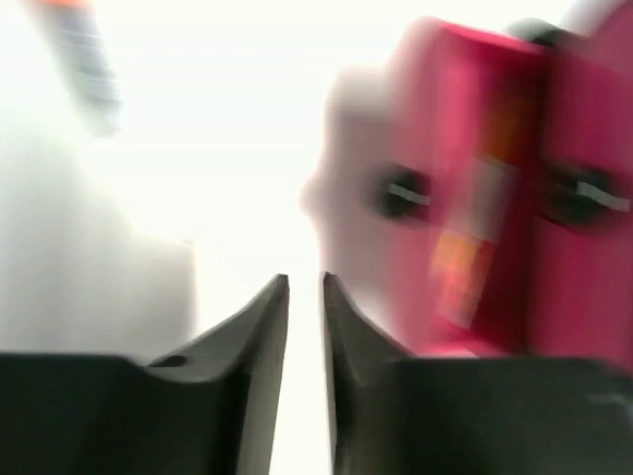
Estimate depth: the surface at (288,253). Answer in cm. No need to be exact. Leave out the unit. 30
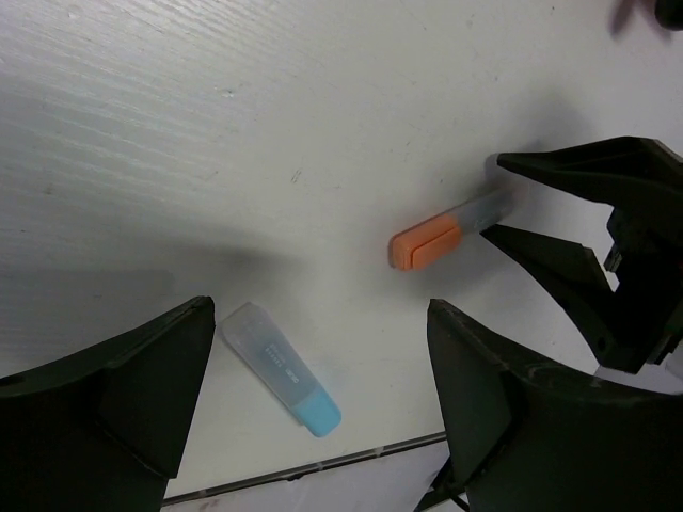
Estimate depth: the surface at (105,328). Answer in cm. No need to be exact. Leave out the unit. 18
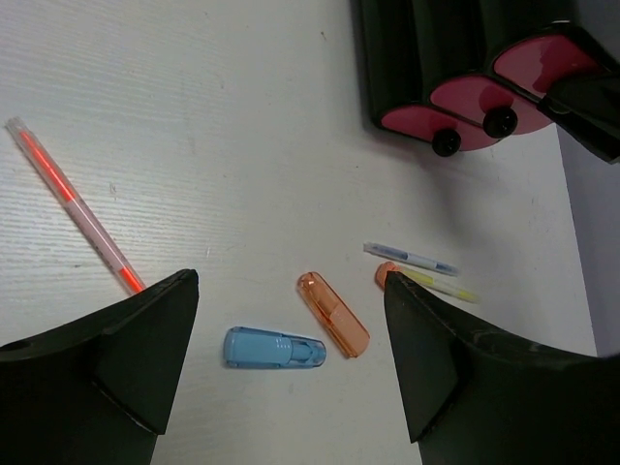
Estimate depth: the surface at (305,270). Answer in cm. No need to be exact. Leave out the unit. 32
